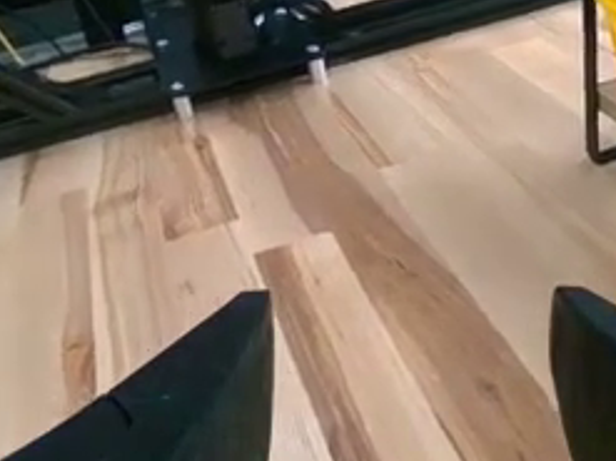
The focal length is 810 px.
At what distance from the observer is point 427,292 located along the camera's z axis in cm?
38.9

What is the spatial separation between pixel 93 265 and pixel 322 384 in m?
0.178

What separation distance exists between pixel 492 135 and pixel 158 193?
8.50 inches

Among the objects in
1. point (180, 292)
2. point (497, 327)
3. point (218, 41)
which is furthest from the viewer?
point (218, 41)

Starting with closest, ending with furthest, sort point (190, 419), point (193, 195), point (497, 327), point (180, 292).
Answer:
point (190, 419)
point (497, 327)
point (180, 292)
point (193, 195)

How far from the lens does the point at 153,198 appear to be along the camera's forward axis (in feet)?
1.700

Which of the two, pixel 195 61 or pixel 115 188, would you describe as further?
pixel 195 61

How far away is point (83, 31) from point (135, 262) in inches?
24.24

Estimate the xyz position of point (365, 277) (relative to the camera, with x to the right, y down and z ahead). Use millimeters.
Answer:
(29, 23, 407)

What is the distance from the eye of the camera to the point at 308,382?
1.162 ft

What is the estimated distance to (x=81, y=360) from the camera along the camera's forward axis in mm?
397

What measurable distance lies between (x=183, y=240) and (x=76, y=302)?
68mm

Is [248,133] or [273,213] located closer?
[273,213]

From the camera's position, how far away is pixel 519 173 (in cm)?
46.2

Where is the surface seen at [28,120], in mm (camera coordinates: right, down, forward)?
(-214, -85, 626)

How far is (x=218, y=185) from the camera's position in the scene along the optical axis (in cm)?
51.4

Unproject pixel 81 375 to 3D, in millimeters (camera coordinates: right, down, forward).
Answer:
(-106, 67, 386)

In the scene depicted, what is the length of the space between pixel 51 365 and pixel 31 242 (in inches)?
4.89

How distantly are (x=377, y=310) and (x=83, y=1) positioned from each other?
719 millimetres

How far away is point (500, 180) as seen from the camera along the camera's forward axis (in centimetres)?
45.8

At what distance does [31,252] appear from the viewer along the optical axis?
490mm

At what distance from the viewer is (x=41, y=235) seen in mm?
505

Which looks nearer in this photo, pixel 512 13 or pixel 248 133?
pixel 248 133
